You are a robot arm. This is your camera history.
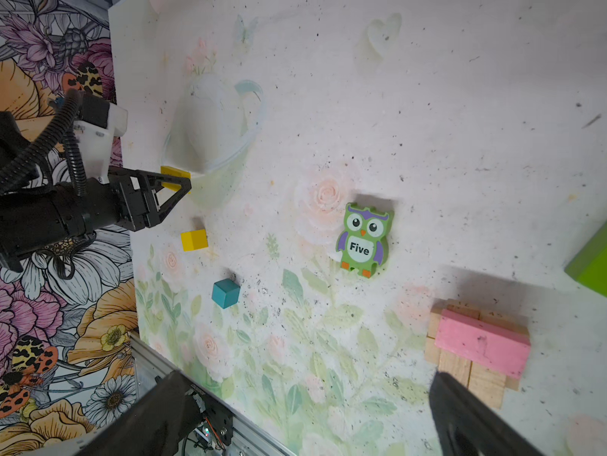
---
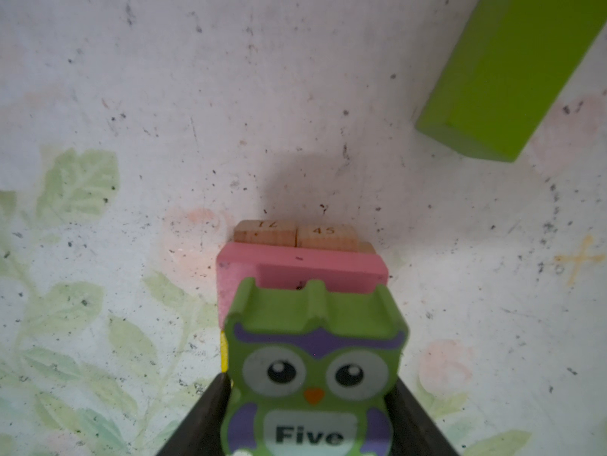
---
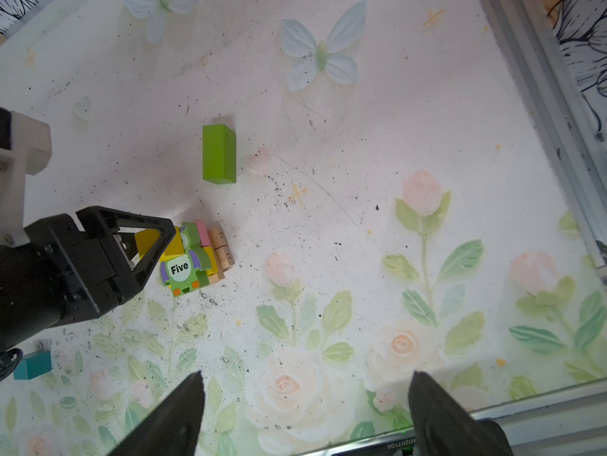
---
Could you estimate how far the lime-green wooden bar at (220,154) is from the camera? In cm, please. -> 30.9
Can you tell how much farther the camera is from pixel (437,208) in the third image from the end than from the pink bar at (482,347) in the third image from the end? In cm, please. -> 4.9
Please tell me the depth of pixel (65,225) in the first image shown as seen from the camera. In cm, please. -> 28.0
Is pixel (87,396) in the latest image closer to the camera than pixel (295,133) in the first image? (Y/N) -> N
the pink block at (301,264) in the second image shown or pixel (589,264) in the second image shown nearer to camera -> pink block at (301,264) in the second image shown
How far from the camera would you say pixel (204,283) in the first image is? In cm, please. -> 47.1
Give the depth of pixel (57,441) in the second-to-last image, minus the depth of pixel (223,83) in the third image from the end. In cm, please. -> -20.5
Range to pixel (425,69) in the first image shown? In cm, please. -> 24.0
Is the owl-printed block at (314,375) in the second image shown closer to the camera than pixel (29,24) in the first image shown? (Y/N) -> Y
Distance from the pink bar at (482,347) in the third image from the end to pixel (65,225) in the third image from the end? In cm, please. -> 41.7
